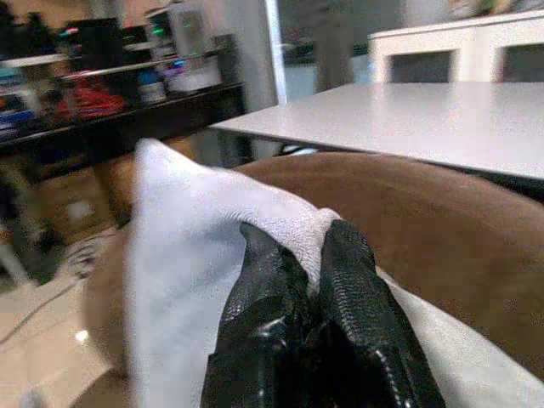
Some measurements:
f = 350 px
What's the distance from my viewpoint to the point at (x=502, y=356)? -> 93 millimetres or so.
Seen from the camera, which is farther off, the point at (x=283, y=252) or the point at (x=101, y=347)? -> The point at (x=101, y=347), I'd say.
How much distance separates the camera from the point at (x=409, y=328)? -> Approximately 61 millimetres.
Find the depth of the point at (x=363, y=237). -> The camera is 81 millimetres from the point at (x=363, y=237).
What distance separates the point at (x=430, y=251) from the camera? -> Roughly 430 millimetres from the viewpoint.
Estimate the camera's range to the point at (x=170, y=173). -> The camera is 130 millimetres from the point at (x=170, y=173).
